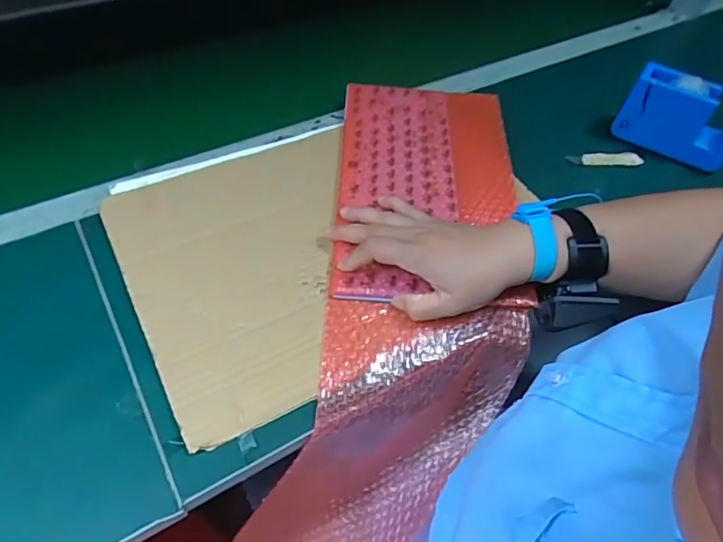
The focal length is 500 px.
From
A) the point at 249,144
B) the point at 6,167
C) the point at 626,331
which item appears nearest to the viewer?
the point at 626,331

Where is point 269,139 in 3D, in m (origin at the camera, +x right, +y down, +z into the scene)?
(-0.105, -0.150, 0.571)

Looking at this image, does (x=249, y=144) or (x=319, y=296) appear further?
(x=249, y=144)

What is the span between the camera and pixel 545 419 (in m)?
0.29

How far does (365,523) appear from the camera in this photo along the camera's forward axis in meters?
0.51

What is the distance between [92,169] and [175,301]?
0.56 meters

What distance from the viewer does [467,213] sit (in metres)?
0.51

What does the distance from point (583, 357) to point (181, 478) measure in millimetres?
289

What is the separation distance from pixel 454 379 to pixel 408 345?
53 mm

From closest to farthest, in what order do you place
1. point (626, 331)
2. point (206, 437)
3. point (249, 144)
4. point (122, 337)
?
1. point (626, 331)
2. point (206, 437)
3. point (122, 337)
4. point (249, 144)

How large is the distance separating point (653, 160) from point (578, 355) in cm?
39.2

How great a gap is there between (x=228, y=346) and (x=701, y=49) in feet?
3.14

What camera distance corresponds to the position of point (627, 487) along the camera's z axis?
0.23 metres

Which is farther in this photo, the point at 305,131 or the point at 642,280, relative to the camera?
the point at 305,131

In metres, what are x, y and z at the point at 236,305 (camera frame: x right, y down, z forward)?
(-0.110, 0.030, 0.438)

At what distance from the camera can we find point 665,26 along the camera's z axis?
2.739 ft

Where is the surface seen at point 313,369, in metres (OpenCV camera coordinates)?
(-0.039, 0.080, 0.405)

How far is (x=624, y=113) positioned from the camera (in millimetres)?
603

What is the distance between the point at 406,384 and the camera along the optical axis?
411 millimetres

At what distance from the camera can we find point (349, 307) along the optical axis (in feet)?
1.45

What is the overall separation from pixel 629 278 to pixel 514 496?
27.1cm

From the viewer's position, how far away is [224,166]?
55.1cm

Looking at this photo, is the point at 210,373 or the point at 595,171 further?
the point at 595,171
